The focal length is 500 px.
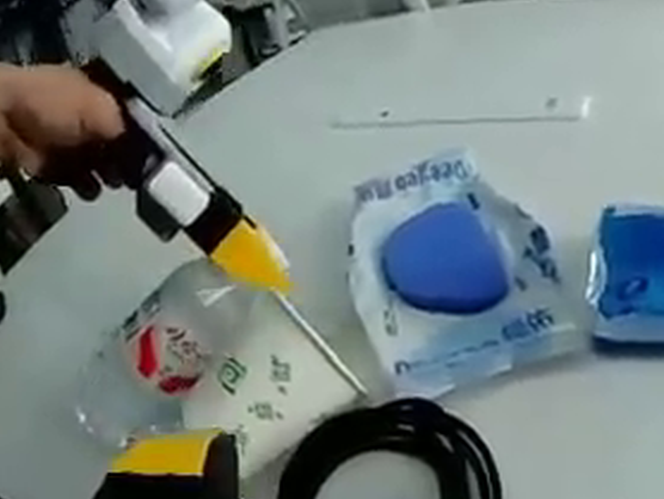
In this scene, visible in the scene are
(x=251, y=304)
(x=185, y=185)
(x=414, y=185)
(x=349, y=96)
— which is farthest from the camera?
(x=349, y=96)

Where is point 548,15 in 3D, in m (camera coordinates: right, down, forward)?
(0.375, -0.434, 0.792)

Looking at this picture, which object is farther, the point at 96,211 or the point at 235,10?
the point at 235,10

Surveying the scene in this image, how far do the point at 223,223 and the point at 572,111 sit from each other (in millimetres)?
381

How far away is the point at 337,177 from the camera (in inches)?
20.27

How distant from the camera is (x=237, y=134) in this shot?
0.754 metres

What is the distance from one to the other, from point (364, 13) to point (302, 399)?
1.180 m

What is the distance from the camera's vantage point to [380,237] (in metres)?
0.379

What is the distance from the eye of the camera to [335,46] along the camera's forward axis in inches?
41.07

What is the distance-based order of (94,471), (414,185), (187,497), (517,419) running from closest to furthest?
1. (187,497)
2. (517,419)
3. (94,471)
4. (414,185)

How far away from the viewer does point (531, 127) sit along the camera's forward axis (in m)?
0.466

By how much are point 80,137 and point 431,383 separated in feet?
0.760

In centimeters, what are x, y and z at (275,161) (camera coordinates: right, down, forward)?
(-7.1, -10.5, 60.9)

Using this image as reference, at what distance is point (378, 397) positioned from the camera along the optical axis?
0.282 metres

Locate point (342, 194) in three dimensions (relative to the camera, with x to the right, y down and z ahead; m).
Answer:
(0.010, -0.052, 0.483)

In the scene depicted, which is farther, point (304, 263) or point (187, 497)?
point (304, 263)

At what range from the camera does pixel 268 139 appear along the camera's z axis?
681mm

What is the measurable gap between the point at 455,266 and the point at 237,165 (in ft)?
1.321

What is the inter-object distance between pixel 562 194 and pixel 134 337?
33.2 cm

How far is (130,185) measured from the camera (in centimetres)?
26.5

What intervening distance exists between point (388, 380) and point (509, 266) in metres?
0.107

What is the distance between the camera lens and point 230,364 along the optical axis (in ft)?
0.837

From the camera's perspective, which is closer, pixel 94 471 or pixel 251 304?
pixel 251 304
